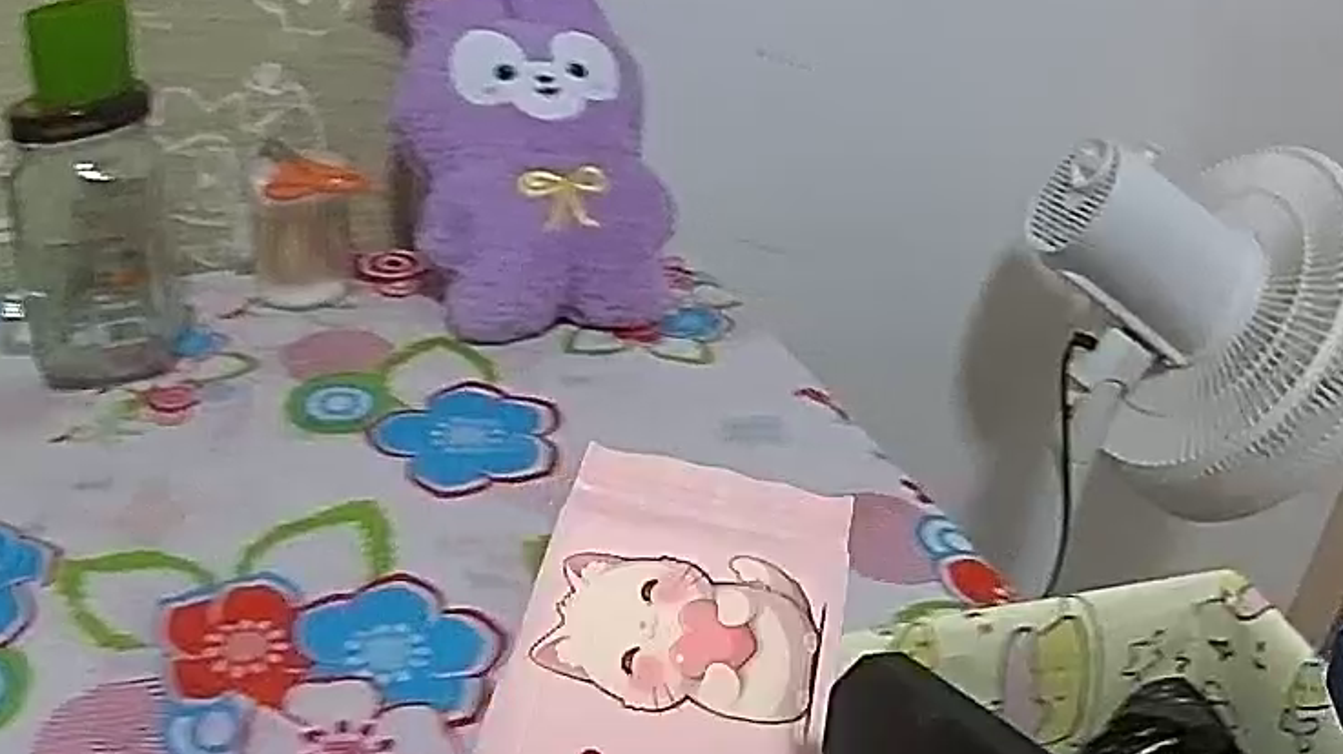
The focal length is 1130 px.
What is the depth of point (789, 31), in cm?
67.5
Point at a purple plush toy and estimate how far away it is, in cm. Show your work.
Position in the image: (545, 217)
Edge pixels: (425, 176), (639, 132)
Apparent size = √((639 - 425)² + (176 - 132)²) = 218 px
Real size ≈ 11.5 cm
Depth = focal length × real size / apparent size = 1130 × 11.5 / 218 = 59.6 cm
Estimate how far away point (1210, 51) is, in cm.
77.8
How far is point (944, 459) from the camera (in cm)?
92.9
